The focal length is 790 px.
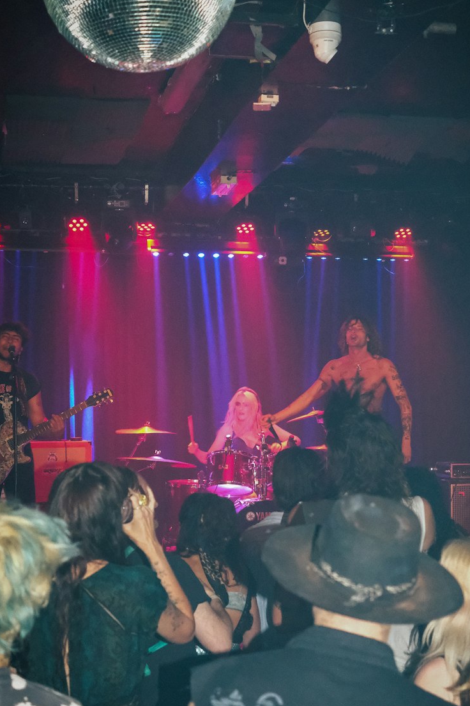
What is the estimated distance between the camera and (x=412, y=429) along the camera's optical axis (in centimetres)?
1138

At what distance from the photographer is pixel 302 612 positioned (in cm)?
273

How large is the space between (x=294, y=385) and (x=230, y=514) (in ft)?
27.0

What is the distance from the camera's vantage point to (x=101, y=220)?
958 centimetres

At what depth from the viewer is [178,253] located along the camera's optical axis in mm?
10709

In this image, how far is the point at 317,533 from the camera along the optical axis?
160 centimetres

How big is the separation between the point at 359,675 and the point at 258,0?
3.94m

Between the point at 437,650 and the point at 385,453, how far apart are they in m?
1.18

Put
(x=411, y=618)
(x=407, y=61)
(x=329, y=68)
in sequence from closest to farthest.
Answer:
(x=411, y=618) < (x=329, y=68) < (x=407, y=61)

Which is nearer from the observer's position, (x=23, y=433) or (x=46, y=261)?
(x=23, y=433)

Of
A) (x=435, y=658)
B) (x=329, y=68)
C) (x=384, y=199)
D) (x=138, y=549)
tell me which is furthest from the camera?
(x=384, y=199)

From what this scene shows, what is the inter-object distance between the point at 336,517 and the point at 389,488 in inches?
66.0

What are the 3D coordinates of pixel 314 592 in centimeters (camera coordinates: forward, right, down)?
(147, 15, 45)

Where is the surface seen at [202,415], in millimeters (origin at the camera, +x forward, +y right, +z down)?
(11139, -452, 883)

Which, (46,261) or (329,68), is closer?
(329,68)

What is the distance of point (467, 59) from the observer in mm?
6574

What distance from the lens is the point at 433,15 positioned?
4676 mm

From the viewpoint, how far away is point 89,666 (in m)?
2.18

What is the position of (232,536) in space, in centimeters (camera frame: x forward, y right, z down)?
(309, -1, 72)

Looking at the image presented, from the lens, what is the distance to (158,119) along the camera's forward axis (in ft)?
26.0

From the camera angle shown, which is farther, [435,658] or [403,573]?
[435,658]

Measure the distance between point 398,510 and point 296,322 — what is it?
32.2 feet

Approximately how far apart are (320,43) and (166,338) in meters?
6.98
